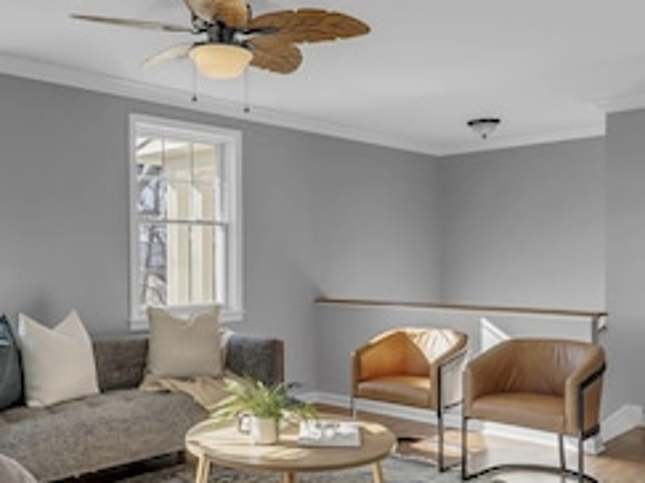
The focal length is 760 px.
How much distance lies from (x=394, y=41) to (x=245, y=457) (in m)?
2.48

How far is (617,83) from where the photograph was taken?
545cm

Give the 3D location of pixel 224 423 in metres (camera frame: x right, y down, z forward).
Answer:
(-0.47, 0.85, 3.54)

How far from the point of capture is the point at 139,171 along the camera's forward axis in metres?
5.33

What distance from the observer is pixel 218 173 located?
5955mm

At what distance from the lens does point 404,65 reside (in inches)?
192

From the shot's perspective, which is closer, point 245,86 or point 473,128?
point 245,86

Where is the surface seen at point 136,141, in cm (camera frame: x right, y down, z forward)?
(-131, -69, 526)

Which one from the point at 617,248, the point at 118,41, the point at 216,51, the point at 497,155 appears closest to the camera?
the point at 216,51

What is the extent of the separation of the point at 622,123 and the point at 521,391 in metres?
2.49

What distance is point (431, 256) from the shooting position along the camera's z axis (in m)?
8.19

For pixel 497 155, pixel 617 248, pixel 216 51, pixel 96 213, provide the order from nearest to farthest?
1. pixel 216 51
2. pixel 96 213
3. pixel 617 248
4. pixel 497 155

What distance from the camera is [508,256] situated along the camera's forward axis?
8.00m

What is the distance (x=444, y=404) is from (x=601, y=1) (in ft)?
7.81

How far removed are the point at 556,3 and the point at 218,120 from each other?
111 inches

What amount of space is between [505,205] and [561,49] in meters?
3.52

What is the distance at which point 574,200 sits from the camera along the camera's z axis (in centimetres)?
764

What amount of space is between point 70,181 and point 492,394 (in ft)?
9.45

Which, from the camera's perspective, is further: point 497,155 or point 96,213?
point 497,155

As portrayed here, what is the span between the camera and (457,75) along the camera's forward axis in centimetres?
520

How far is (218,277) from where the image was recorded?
590 centimetres

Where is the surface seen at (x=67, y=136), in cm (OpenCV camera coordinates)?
(-164, -67, 477)

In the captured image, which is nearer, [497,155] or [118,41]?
[118,41]
